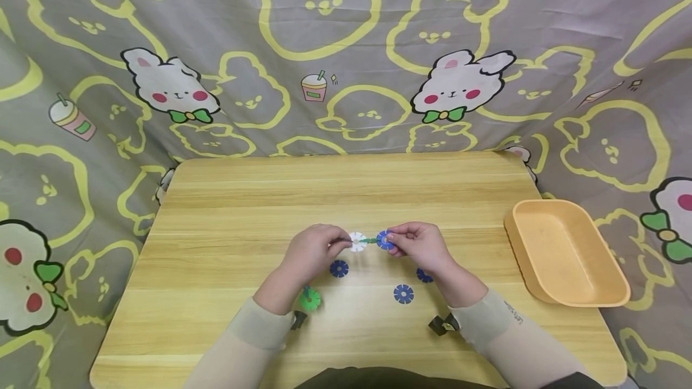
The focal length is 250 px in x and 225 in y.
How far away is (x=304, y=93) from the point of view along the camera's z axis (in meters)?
0.551

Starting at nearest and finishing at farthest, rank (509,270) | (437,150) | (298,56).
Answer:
(298,56)
(509,270)
(437,150)

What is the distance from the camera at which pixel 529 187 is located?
668 millimetres

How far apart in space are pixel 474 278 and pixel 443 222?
0.233 m

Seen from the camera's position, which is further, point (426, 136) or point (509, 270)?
point (426, 136)

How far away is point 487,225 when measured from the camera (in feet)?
1.995

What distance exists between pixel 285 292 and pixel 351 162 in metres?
0.456

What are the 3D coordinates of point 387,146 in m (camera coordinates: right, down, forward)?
(0.120, -0.156, 0.726)

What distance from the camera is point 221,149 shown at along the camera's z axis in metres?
0.712

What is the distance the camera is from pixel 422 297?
1.745ft

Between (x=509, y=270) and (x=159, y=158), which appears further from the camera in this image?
(x=159, y=158)

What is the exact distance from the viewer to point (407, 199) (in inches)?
25.93

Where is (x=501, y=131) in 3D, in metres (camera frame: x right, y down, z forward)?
(0.409, -0.186, 0.661)

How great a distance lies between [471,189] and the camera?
2.207ft

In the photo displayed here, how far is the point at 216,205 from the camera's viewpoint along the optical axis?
0.660m

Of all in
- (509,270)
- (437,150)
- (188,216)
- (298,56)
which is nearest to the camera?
(298,56)

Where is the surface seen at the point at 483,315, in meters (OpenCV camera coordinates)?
(0.205, 0.199, 0.375)

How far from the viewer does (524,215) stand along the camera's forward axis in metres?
0.559

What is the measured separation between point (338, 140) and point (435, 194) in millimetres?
309

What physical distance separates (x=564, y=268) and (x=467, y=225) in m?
0.205

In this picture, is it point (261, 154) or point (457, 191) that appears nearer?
point (457, 191)

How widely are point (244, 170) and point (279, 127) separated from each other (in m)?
0.186

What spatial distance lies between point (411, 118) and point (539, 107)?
0.278 m
